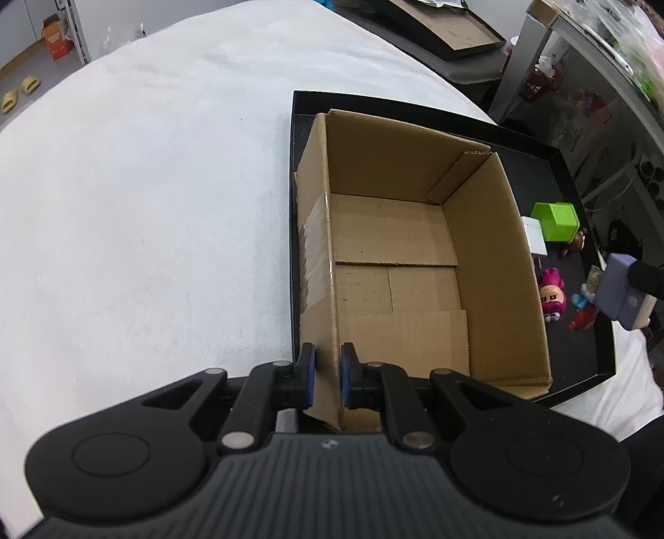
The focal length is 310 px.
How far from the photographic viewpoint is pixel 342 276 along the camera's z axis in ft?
0.816

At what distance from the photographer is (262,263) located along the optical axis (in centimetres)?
25.3

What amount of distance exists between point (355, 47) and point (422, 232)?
357 millimetres

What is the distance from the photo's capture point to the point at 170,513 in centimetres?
3.5

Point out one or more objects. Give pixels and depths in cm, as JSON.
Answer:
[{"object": "cardboard box", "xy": [415, 257], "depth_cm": 26.4}]

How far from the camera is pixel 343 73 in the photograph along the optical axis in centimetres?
36.5

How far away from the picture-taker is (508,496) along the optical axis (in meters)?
0.038

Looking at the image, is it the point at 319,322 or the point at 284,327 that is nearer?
the point at 319,322

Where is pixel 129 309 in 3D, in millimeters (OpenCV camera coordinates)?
(-167, 26, 218)

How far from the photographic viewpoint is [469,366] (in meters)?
0.240

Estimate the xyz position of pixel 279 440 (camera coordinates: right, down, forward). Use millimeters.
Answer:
(-11, 35, 60)

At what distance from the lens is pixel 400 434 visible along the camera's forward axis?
0.061 metres

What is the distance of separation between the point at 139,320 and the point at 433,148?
0.893ft

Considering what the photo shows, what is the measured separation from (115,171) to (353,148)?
25.1 centimetres

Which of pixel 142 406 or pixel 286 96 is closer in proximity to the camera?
pixel 142 406

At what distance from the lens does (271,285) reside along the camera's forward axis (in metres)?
0.248

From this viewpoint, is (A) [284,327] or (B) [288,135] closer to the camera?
(A) [284,327]

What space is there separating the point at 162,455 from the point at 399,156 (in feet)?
0.771
